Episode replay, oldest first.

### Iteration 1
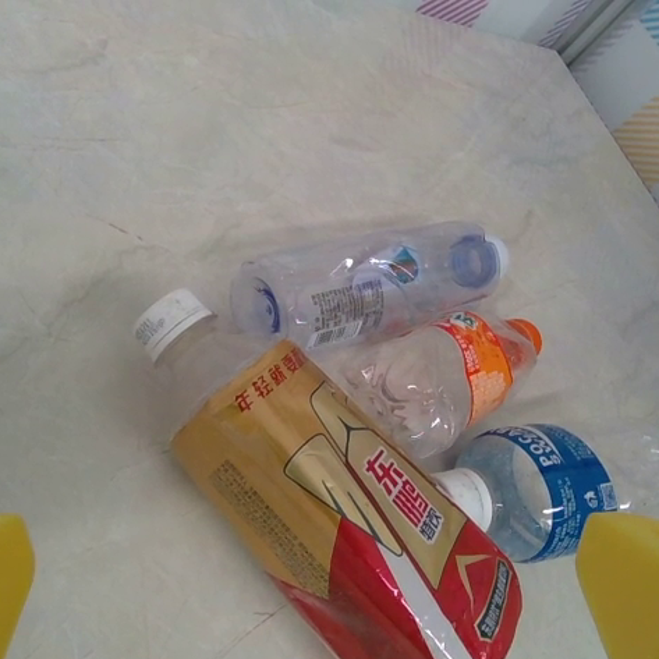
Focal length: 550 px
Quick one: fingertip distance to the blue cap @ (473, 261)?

273 millimetres


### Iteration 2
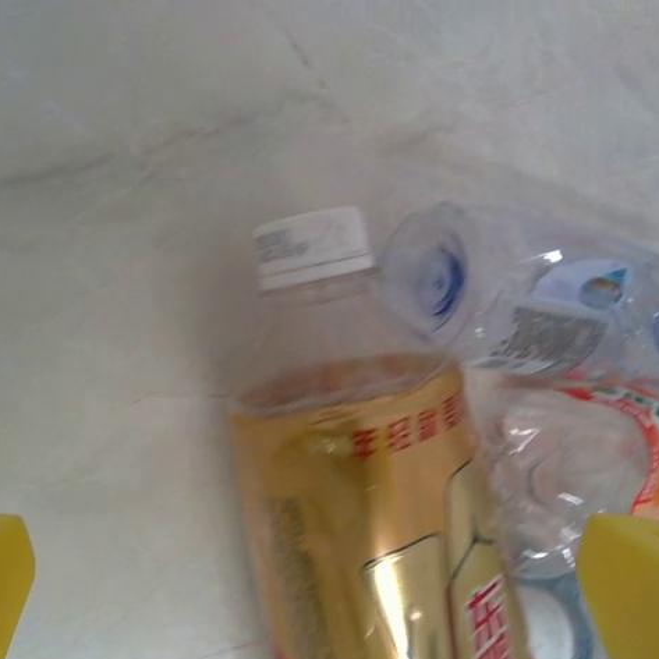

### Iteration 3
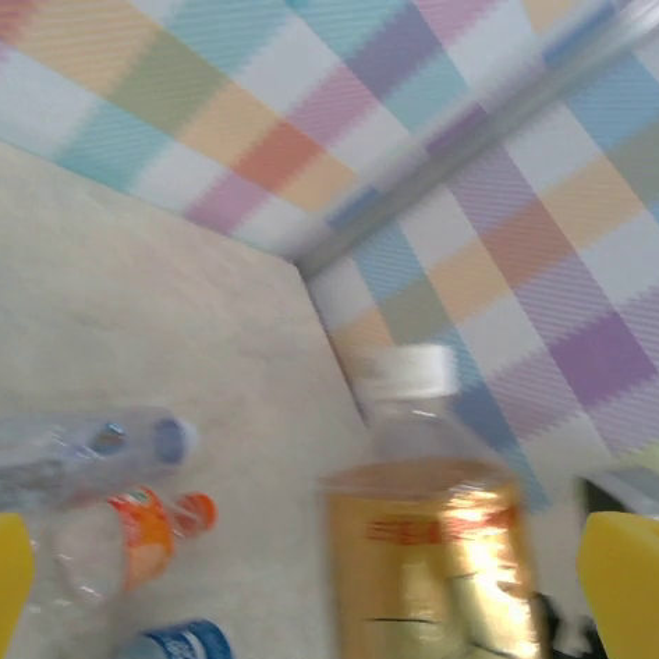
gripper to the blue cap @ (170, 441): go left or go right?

left

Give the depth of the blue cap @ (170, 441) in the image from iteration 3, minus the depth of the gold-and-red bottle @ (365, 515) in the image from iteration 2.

282 millimetres

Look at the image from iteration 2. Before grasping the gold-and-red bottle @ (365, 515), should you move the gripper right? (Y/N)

Y

